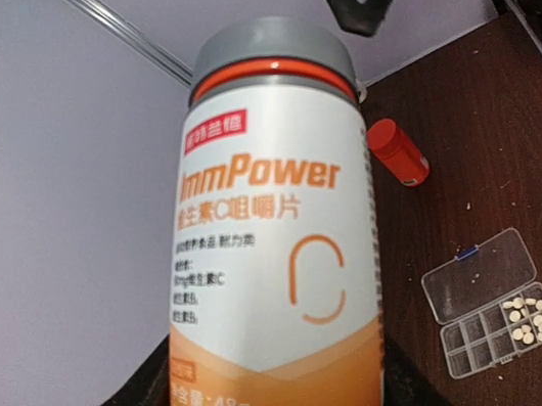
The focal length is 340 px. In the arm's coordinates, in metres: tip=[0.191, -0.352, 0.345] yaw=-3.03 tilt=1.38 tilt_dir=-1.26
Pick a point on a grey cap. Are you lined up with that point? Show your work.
Grey cap: pixel (263, 37)
Spot straight below the gripper: (510, 399)
Error right in the image ~ 0.050 m (as if seen from straight overhead; perspective puts the point's pixel left of the landing spot)
Error up in the image ~ 0.047 m
Image right, in the arm's axes = (cos(yaw), sin(yaw)) = (cos(-3.03), sin(-3.03)) = (-0.994, -0.111)
Image up, in the arm's axes = (-sin(yaw), cos(yaw)) = (0.111, -0.994)
Move = error right * image right + error up * image up = 0.050 * (-0.994, -0.111) + 0.047 * (0.111, -0.994) = (-0.044, -0.052) m
Goal = tip + move = (0.191, -0.352) + (-0.044, -0.052) = (0.147, -0.404) m
Length of the move = sqrt((-0.044)**2 + (-0.052)**2) = 0.068 m
Lined up (within 0.02 m)? 0.068 >= 0.02, so no
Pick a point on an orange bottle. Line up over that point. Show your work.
Orange bottle: pixel (389, 140)
Spot straight below the gripper: (510, 399)
Error right in the image ~ -0.004 m
Error up in the image ~ 0.325 m
Image right, in the arm's axes = (cos(yaw), sin(yaw)) = (cos(-3.03), sin(-3.03)) = (-0.994, -0.111)
Image up, in the arm's axes = (-sin(yaw), cos(yaw)) = (0.111, -0.994)
Move = error right * image right + error up * image up = -0.004 * (-0.994, -0.111) + 0.325 * (0.111, -0.994) = (0.040, -0.323) m
Goal = tip + move = (0.191, -0.352) + (0.040, -0.323) = (0.231, -0.675) m
Length of the move = sqrt(0.040**2 + (-0.323)**2) = 0.325 m
Lined up to begin with (within 0.02 m)? 0.325 >= 0.02, so no
